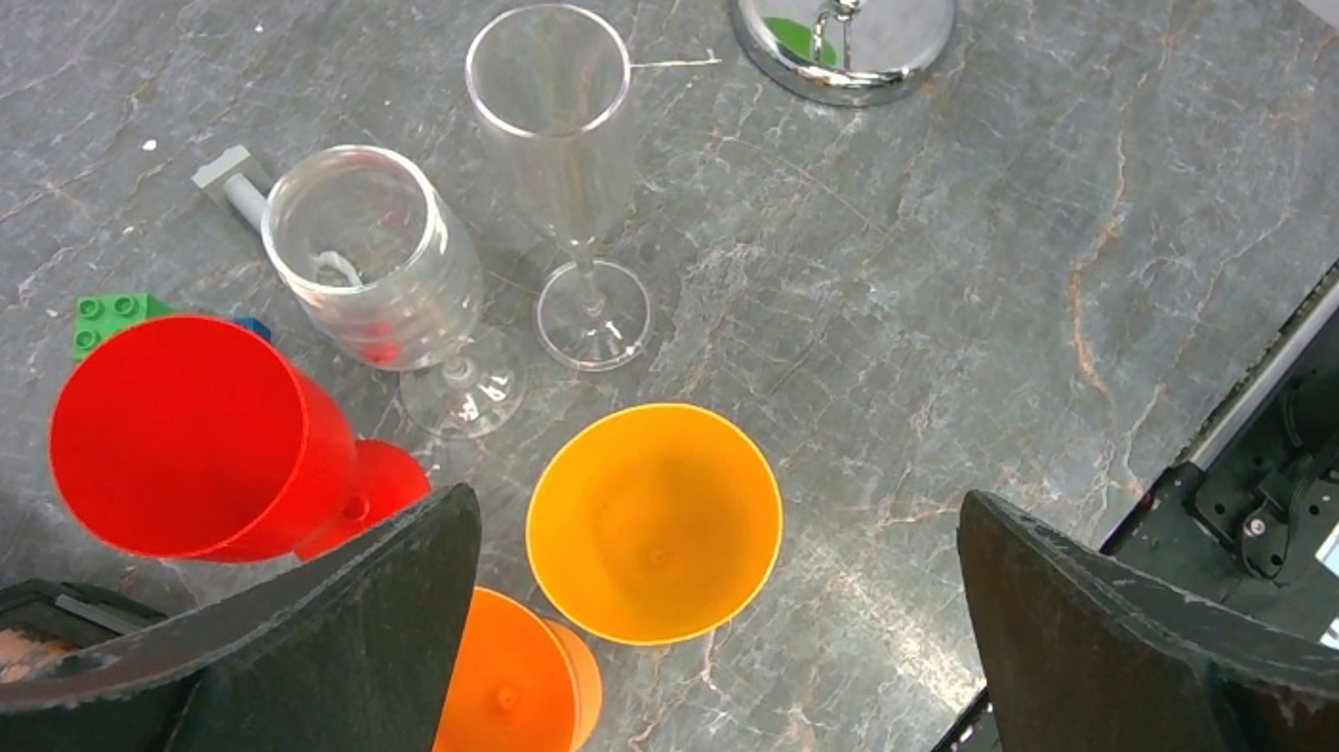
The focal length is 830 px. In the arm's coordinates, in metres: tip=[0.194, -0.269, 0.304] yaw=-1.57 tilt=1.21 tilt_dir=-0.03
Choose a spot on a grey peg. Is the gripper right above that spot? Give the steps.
Grey peg: pixel (233, 179)
Going straight down, the gripper lands at: (696, 597)
Offset right in the image ≈ -0.252 m
Offset up in the image ≈ 0.236 m
Image right, in the arm's axes = (cos(yaw), sin(yaw)) = (cos(-1.57), sin(-1.57)) = (0.001, -1.000)
Image up, in the arm's axes = (-sin(yaw), cos(yaw)) = (1.000, 0.001)
Move = offset right · image right + offset up · image up = -0.252 · (0.001, -1.000) + 0.236 · (1.000, 0.001) = (0.236, 0.252) m
Goal = tip + move = (0.194, -0.269) + (0.236, 0.252) = (0.430, -0.017) m
Distance to move = √(0.236² + 0.252²) = 0.345 m
Lined up (within 0.02 m)? 0.345 ≥ 0.02, so no
